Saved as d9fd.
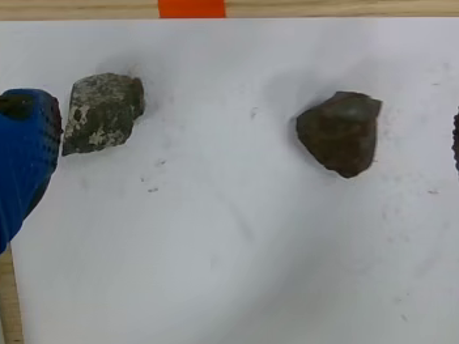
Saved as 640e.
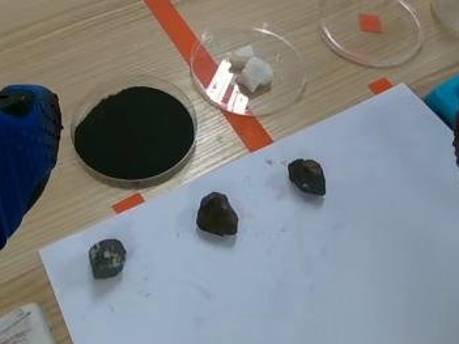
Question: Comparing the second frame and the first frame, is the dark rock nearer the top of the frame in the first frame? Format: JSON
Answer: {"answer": "yes"}

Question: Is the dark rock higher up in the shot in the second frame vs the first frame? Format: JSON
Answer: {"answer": "no"}

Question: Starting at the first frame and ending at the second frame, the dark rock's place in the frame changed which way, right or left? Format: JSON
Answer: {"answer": "left"}

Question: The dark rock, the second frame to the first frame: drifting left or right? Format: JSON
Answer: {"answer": "right"}

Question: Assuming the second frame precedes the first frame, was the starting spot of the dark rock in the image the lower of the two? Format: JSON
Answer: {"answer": "yes"}

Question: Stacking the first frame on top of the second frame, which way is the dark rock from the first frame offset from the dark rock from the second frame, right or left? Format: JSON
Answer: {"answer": "right"}

